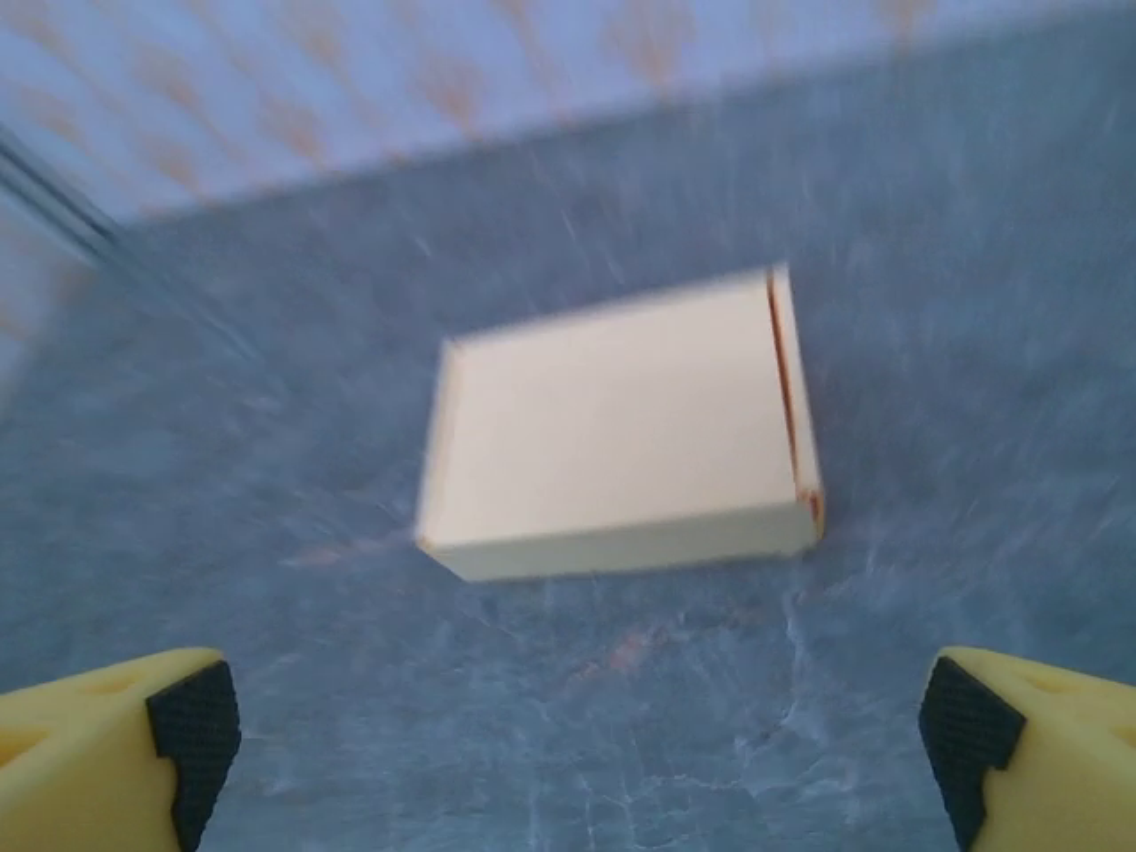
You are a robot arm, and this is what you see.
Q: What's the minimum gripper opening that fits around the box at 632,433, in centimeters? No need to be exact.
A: 15 cm.
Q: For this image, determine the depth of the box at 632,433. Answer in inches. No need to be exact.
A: 11 in.
